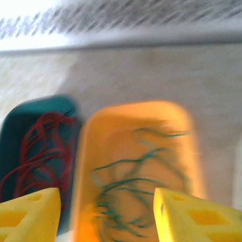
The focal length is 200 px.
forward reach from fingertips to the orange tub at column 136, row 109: 9.3 inches
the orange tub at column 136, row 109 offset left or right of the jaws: 2.0 inches right
